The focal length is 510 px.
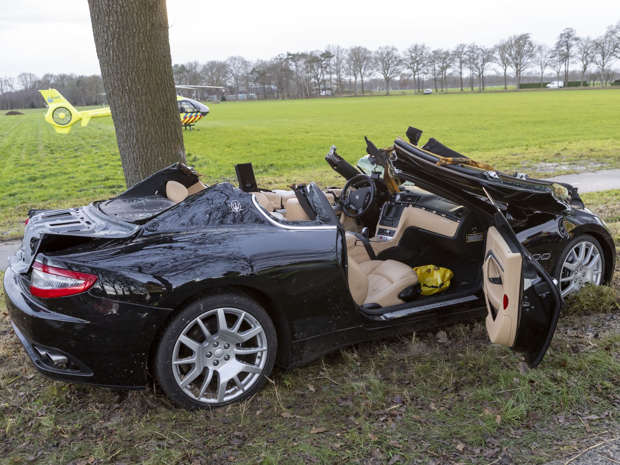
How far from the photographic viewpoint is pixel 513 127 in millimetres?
26606

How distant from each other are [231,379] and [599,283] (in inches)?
131

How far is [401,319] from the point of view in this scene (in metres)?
3.58

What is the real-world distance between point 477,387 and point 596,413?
0.66 meters

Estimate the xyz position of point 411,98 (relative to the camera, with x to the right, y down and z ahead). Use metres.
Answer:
(15.17, -20.09, 76.82)

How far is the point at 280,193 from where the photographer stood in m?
5.08

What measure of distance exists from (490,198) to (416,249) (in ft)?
4.62

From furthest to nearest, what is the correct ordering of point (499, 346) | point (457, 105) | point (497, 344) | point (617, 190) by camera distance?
point (457, 105) → point (617, 190) → point (499, 346) → point (497, 344)

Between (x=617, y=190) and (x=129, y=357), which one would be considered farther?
(x=617, y=190)

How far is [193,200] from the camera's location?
3.26 meters

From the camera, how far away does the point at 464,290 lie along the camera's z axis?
4034 mm

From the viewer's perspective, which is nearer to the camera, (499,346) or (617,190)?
(499,346)

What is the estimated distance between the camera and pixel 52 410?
309 cm

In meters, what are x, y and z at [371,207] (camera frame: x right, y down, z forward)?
(0.57, -0.23, 4.77)

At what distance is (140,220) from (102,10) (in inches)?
116

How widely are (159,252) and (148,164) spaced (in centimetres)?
293

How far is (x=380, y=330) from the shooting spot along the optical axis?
351cm

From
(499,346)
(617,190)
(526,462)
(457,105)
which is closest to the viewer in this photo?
(526,462)

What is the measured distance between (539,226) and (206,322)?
2.65m

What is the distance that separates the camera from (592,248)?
431cm

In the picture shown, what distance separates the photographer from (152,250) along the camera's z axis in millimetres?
2866

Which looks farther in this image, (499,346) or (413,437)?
(499,346)

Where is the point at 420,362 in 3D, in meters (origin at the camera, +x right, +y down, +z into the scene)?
(0.77, 0.91, 3.57)
